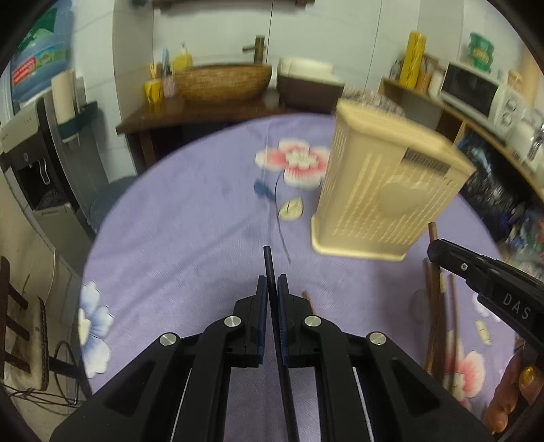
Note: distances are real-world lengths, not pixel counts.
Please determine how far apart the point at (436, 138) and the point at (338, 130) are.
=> around 12.9 cm
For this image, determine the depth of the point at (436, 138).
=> around 17.0 cm
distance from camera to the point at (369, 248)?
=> around 23.6 cm
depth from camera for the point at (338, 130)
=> around 17.6 cm
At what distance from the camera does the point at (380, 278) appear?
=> around 22.4 cm
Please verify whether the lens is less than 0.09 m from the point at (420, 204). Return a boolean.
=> false
